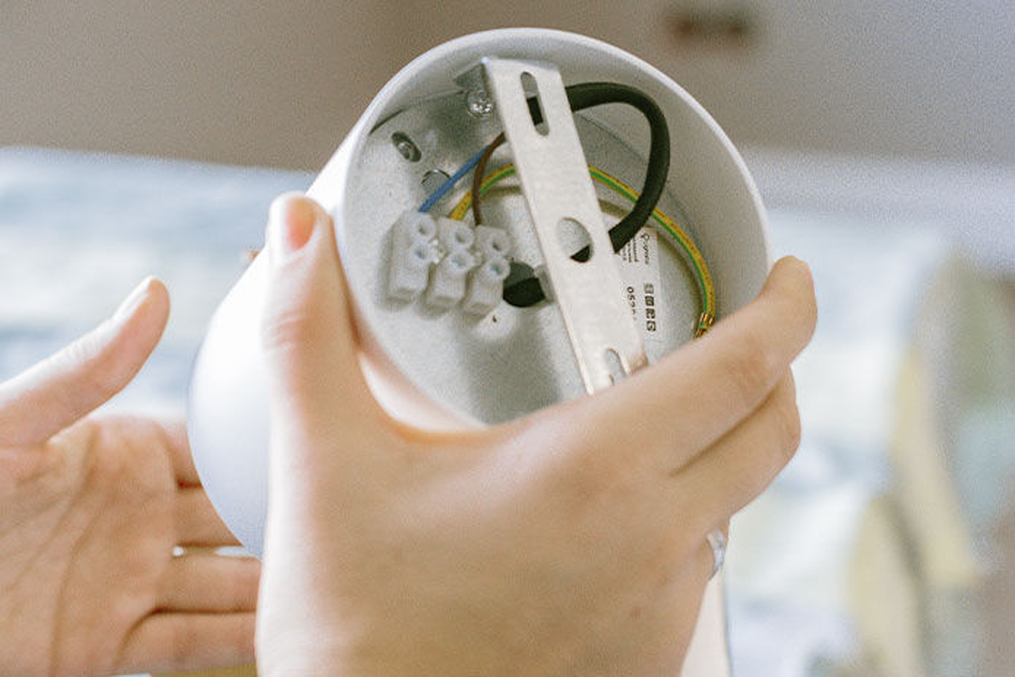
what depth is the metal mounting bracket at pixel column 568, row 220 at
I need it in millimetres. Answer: 376
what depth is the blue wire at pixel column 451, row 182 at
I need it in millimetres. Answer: 382
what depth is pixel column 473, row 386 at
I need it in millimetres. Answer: 368
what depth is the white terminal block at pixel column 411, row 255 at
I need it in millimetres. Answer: 354
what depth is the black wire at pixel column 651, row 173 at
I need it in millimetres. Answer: 392
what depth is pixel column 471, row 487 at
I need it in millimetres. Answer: 329
